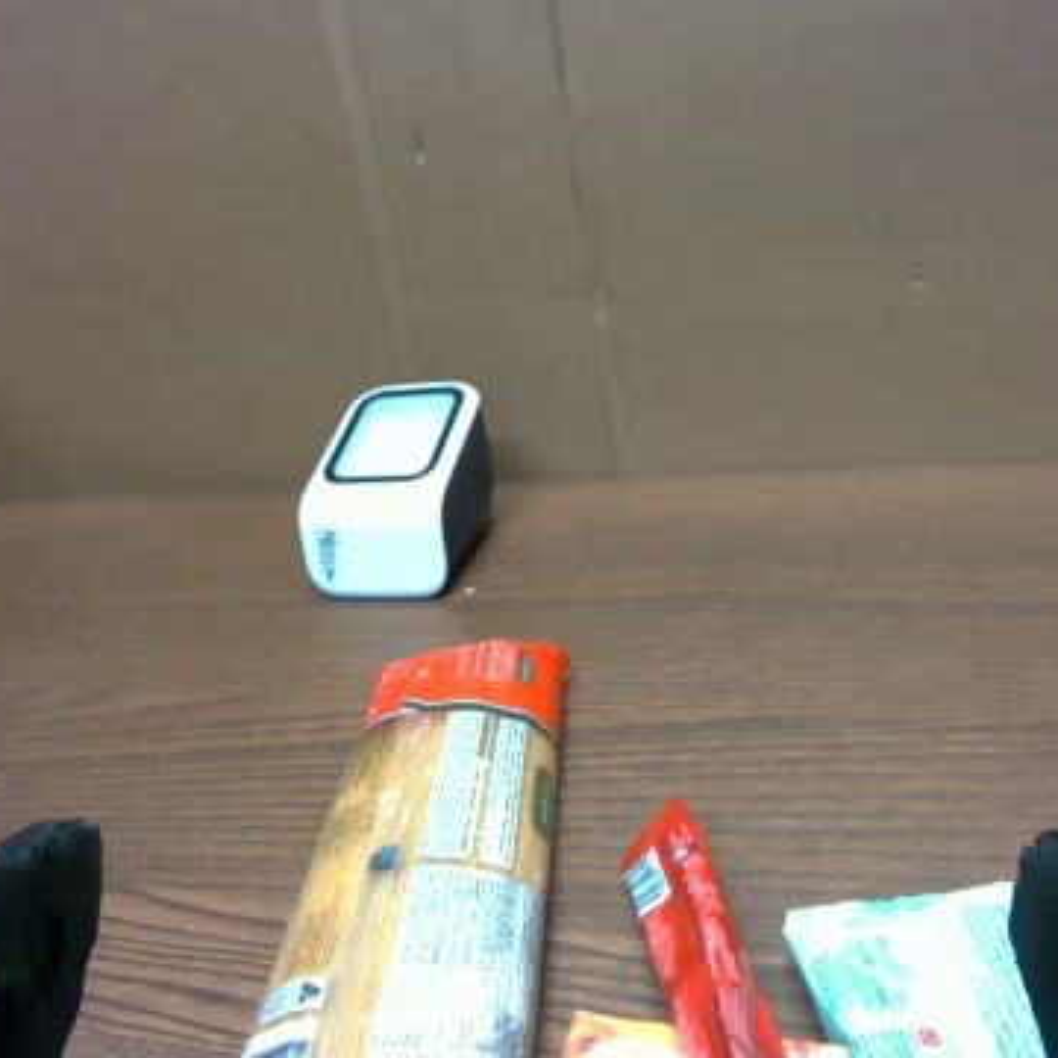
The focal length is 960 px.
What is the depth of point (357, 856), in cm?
31.8
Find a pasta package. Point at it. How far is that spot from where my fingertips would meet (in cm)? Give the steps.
Where the fingertips would meet: pixel (559, 875), depth ≈ 9.5 cm
Pasta package: pixel (404, 974), depth ≈ 26.8 cm
Ahead = object depth - fingertip depth = 26.8 - 9.5 = 17.3 cm
Right of the fingertips ≈ -4.4 cm
Down from the fingertips ≈ 9.2 cm
Total distance = √(ahead² + right² + down²) = √(17.3² + (-4.4)² + 9.2²) = 20.1 cm
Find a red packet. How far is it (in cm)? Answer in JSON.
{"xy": [724, 1015], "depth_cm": 24.4}
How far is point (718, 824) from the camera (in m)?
0.350
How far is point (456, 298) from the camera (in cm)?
63.6
